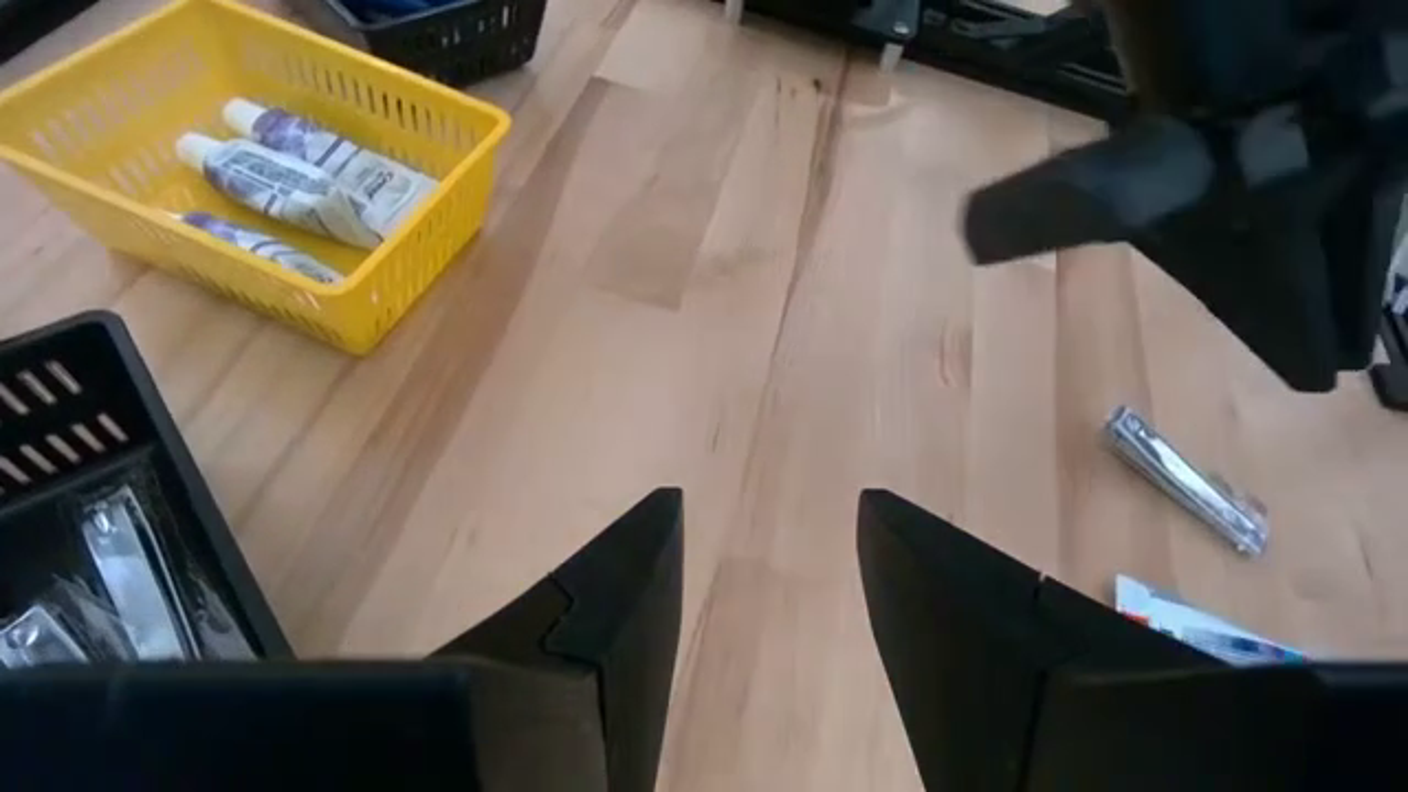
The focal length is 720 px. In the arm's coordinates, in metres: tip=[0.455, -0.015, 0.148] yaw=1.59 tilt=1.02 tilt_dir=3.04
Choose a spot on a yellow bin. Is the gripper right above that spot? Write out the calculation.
Yellow bin: at (100, 113)
Spot straight below the gripper: (658, 744)
Gap right in the picture ≈ -0.233 m
Gap up in the picture ≈ 0.204 m
Picture right, in the arm's axes = (cos(yaw), sin(yaw)) = (cos(1.59), sin(1.59)) = (-0.019, 1.000)
Picture up, in the arm's axes = (-sin(yaw), cos(yaw)) = (-1.000, -0.019)
Move = gap right × picture right + gap up × picture up = -0.233 × (-0.019, 1.000) + 0.204 × (-1.000, -0.019) = (-0.200, -0.237) m
Goal = tip + move = (0.455, -0.015) + (-0.200, -0.237) = (0.255, -0.252) m
Length of the move = √((-0.200)² + (-0.237)²) = 0.310 m
Lined up (within 0.02 m)? 0.310 ≥ 0.02, so no
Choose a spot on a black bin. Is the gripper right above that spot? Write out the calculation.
Black bin: at (467, 40)
Spot straight below the gripper: (658, 744)
Gap right in the picture ≈ -0.115 m
Gap up in the picture ≈ 0.305 m
Picture right, in the arm's axes = (cos(yaw), sin(yaw)) = (cos(1.59), sin(1.59)) = (-0.019, 1.000)
Picture up, in the arm's axes = (-sin(yaw), cos(yaw)) = (-1.000, -0.019)
Move = gap right × picture right + gap up × picture up = -0.115 × (-0.019, 1.000) + 0.305 × (-1.000, -0.019) = (-0.303, -0.121) m
Goal = tip + move = (0.455, -0.015) + (-0.303, -0.121) = (0.152, -0.136) m
Length of the move = √((-0.303)² + (-0.121)²) = 0.326 m
Lined up (within 0.02 m)? 0.326 ≥ 0.02, so no
